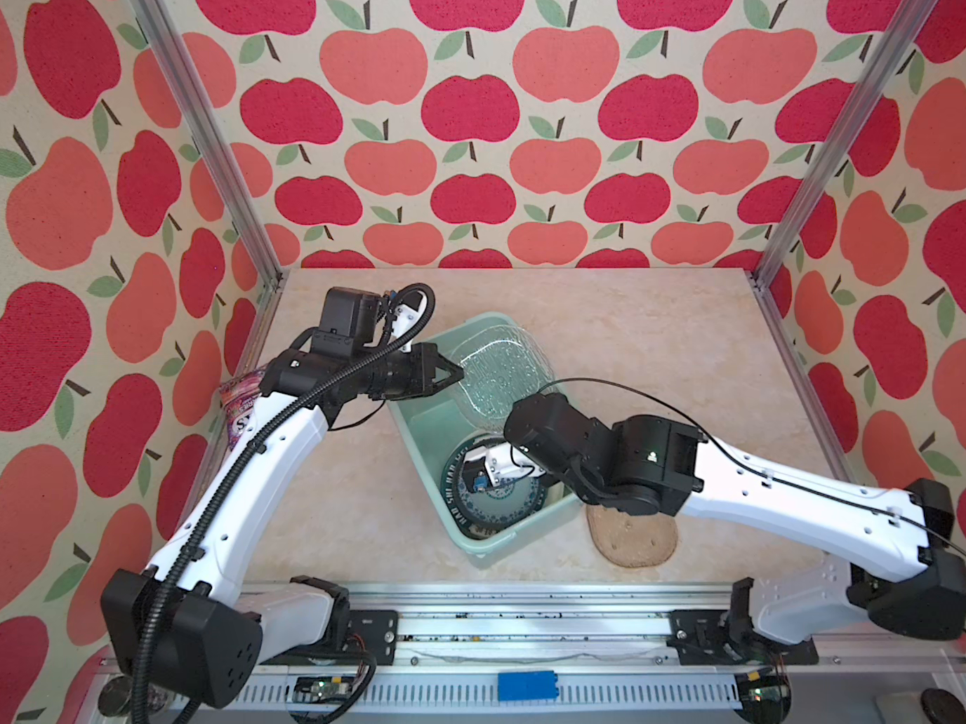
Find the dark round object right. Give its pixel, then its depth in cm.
(941, 707), 61.8 cm
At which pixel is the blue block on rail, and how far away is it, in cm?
(510, 685), 70.5 cm
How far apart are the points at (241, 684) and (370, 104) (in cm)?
89.0
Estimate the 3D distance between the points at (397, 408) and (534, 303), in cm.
50.7
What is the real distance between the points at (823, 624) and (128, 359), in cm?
97.0
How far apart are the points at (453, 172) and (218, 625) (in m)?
0.888
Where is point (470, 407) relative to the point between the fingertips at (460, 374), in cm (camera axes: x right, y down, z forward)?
1.5, 4.4, -2.3
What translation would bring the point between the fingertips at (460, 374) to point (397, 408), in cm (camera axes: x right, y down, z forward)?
-9.9, 5.6, 4.3
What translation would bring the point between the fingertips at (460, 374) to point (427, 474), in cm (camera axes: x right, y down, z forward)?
-4.5, 13.7, -2.3
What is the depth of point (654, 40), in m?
0.887
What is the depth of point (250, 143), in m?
1.013
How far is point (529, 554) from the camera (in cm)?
83.3
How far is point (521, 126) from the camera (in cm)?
100.4
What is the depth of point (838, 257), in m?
1.006
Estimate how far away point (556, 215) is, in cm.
115.4
